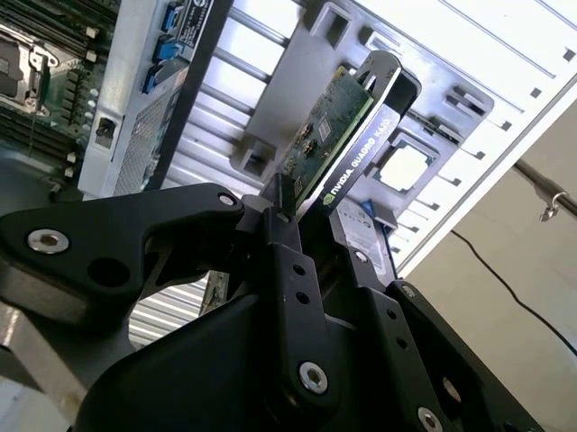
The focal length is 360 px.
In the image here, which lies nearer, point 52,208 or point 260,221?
point 52,208

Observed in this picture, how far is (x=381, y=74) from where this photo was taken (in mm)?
127

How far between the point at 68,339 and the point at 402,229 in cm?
44.7

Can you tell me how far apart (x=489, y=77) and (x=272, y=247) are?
1.210 ft

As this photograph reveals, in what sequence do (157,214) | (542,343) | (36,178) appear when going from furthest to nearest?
(542,343), (36,178), (157,214)

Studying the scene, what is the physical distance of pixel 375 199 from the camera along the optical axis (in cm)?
43.2

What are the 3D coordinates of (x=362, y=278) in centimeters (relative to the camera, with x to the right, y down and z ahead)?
(2.3, 1.9, 10.9)

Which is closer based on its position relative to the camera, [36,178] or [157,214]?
[157,214]

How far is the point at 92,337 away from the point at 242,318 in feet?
0.094

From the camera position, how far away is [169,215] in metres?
0.089

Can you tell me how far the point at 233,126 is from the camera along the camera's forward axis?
0.396 meters

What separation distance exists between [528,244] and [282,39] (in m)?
1.650

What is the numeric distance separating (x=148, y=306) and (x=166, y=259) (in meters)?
0.513

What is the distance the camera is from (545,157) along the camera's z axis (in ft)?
4.273

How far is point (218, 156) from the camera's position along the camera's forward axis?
1.367 feet

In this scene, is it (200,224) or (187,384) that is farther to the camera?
(200,224)

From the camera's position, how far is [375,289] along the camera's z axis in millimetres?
107

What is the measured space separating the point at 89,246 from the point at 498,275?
1.876m

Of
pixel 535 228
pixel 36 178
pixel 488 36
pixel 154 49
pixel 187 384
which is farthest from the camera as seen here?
pixel 535 228

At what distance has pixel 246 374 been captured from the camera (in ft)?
0.213

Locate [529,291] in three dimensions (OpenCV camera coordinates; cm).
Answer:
(117.5, 36.9, 171.3)

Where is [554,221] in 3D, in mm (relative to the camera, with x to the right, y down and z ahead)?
(1135, 28, 1498)

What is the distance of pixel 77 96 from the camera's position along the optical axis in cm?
35.8
